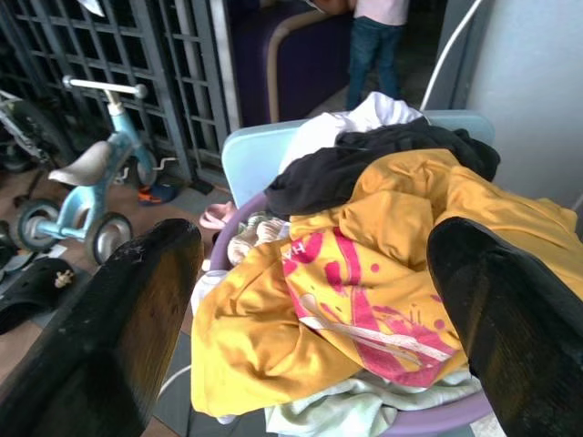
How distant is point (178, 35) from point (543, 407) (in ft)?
4.240

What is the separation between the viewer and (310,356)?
10.54 inches

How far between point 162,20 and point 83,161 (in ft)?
1.623

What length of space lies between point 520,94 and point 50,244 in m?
1.404

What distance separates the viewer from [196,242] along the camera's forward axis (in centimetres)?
10.0

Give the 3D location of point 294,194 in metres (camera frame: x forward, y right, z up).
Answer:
(0.343, -0.001, 0.022)

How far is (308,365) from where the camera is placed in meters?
0.265

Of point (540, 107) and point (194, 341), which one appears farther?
point (540, 107)

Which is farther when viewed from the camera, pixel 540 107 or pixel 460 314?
pixel 540 107

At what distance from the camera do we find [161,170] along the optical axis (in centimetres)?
145.9

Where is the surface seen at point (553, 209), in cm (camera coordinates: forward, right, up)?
(29.0, 20.2, 0.7)

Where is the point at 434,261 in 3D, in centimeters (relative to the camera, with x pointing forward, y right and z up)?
(10.1, 3.8, -1.2)

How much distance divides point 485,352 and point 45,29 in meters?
1.761

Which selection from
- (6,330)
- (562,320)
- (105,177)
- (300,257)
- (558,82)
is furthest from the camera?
(105,177)

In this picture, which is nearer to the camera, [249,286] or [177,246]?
[177,246]

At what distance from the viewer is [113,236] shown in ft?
3.672

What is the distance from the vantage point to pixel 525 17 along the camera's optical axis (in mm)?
745

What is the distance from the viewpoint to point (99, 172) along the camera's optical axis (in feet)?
3.826

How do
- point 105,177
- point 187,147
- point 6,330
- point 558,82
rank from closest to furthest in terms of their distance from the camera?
point 558,82, point 6,330, point 105,177, point 187,147

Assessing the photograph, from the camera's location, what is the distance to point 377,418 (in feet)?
0.868

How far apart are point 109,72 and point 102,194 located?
18.50 inches

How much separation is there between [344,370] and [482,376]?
20.3 centimetres

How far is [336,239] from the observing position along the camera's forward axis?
0.306 meters
